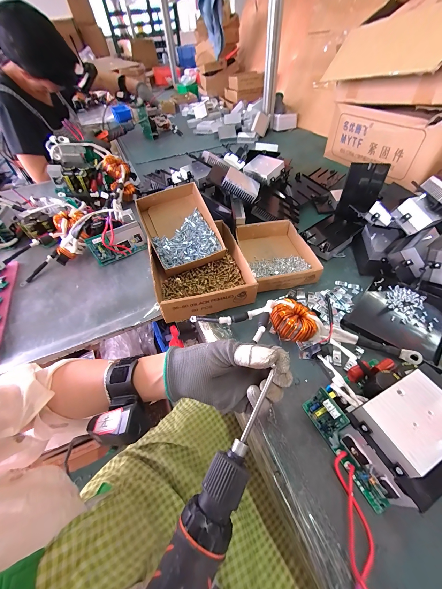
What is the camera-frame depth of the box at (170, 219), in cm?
47.5
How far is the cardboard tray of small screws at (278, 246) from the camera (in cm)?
48.3
